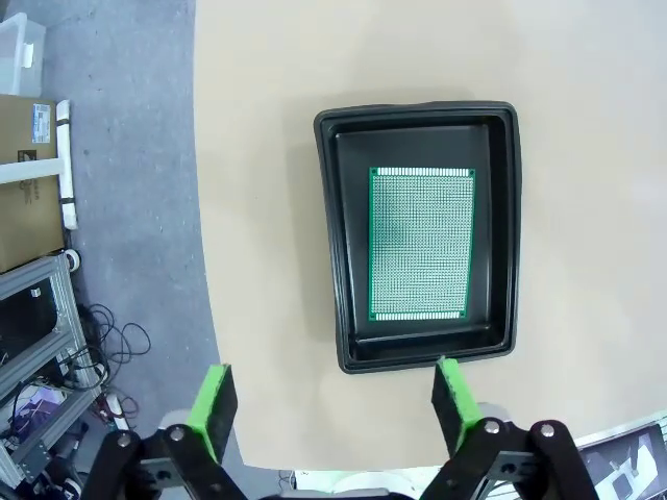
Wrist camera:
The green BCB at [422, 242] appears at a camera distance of 10.9 inches.
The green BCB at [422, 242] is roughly 3.2 inches across.
